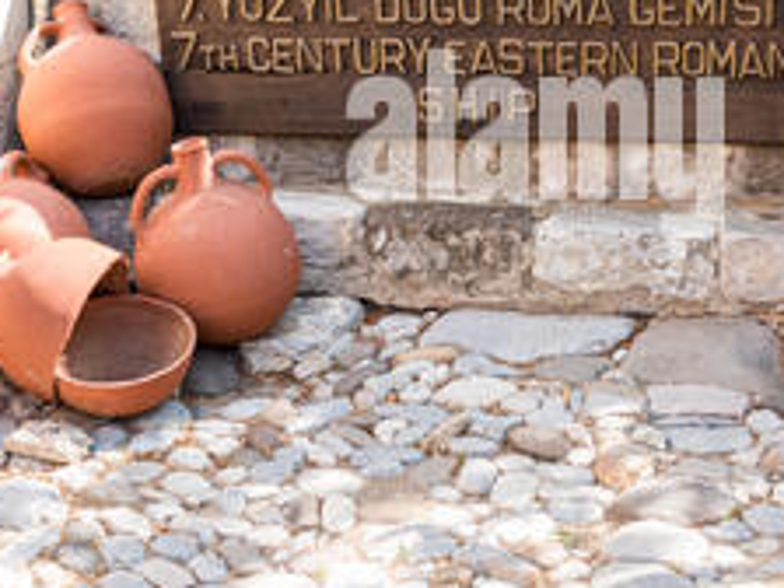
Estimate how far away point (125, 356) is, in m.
3.363
